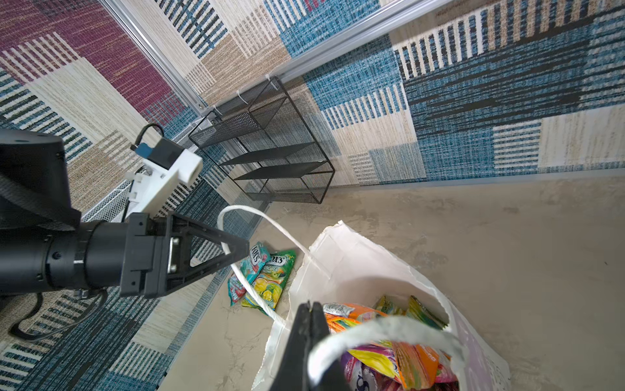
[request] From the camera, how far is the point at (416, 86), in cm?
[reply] The camera sees the point at (416, 86) at a depth of 45.4 centimetres.
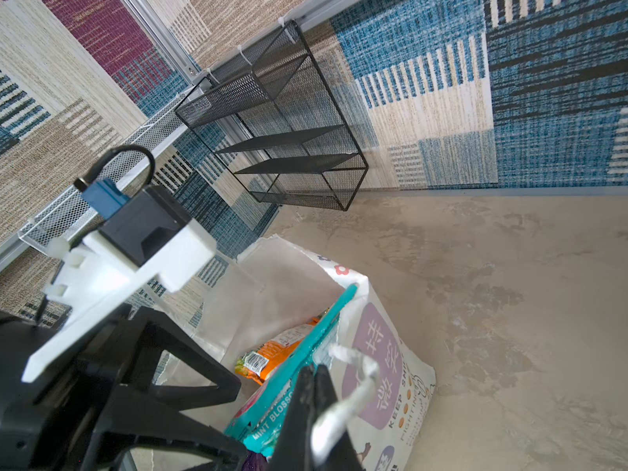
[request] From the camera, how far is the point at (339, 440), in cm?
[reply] The camera sees the point at (339, 440) at a depth of 6.4 centimetres.
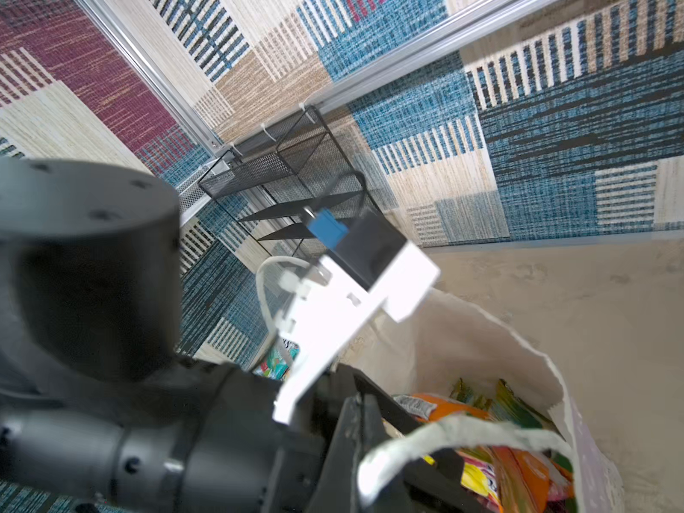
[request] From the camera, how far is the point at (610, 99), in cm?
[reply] The camera sees the point at (610, 99) at a depth of 35.9 centimetres.
